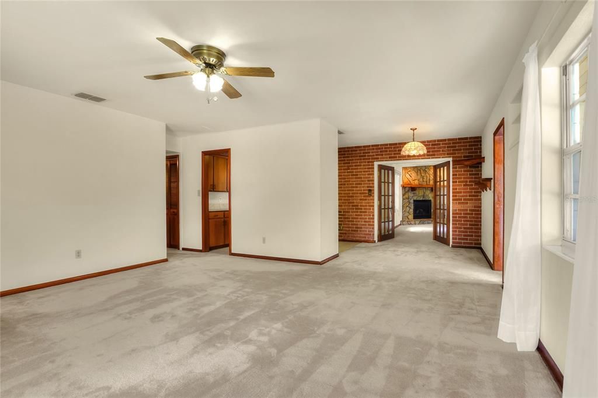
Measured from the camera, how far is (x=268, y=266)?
4.84 meters

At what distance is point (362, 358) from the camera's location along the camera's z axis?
204 cm

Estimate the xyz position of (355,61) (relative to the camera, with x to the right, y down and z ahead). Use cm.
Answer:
(57, -137, 291)

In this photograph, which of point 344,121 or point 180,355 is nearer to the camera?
point 180,355

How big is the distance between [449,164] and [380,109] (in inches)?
137

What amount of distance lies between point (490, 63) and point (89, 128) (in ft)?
17.0

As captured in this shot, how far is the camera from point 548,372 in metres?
1.88

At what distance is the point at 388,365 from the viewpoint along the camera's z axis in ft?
6.43

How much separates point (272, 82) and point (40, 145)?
3.09 metres

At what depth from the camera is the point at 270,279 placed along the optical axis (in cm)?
405

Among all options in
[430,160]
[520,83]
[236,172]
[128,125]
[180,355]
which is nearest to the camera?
[180,355]

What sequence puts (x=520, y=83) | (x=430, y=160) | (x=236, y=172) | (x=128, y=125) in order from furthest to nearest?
(x=430, y=160), (x=236, y=172), (x=128, y=125), (x=520, y=83)

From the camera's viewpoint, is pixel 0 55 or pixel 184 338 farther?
pixel 0 55

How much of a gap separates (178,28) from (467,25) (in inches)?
90.9

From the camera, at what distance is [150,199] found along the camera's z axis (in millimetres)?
5094

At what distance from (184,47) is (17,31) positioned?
4.30 feet

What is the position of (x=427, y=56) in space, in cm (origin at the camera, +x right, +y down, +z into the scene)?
(124, -138, 281)

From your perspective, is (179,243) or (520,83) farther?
(179,243)

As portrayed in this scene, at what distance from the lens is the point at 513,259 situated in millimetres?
2064

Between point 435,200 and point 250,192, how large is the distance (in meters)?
5.13

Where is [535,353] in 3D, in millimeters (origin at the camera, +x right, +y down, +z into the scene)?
(1707, 1116, 2109)

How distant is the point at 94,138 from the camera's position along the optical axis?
170 inches

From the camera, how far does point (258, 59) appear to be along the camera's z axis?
288 centimetres
